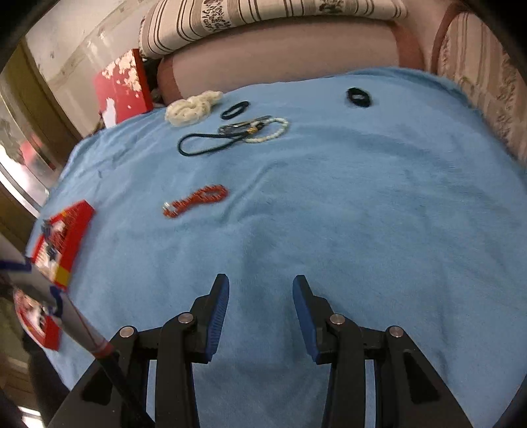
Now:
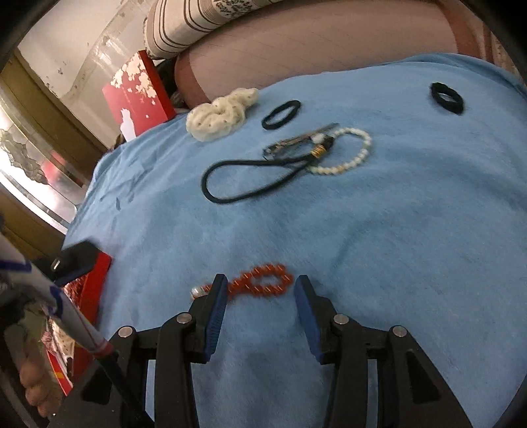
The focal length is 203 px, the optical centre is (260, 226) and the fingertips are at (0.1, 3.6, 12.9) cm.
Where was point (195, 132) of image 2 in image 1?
[172, 120]
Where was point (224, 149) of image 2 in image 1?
[193, 131]
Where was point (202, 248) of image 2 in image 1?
[171, 188]
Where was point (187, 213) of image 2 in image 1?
[163, 169]
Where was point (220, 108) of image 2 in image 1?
[192, 104]
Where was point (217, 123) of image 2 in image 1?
[189, 114]
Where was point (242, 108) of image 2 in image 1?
[209, 105]
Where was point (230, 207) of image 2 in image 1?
[194, 159]
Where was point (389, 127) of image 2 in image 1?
[305, 116]
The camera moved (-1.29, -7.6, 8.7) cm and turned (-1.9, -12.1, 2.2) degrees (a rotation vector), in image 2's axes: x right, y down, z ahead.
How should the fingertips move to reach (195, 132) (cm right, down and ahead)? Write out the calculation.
Match in image 1: (172, 120)
Lens distortion: too large to triangulate
Estimated depth ≈ 26.9 cm
Right of the camera ≈ -9.8 cm
Down from the camera ≈ -14.1 cm
From the fingertips = (right, down, depth) - fingertips = (-9.8, -14.1, 26.9) - (0.1, 3.6, 12.9) = (-9.9, -17.7, 14.0) cm
Between the fingers? no
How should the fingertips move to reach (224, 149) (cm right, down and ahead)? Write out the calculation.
Match in image 1: (193, 131)
Lens distortion: too large to triangulate
Estimated depth ≈ 23.7 cm
Right of the camera ≈ -4.4 cm
Down from the camera ≈ -9.5 cm
From the fingertips = (right, down, depth) - fingertips = (-4.4, -9.5, 23.7) - (0.1, 3.6, 12.9) = (-4.5, -13.1, 10.8) cm
Between the fingers? no
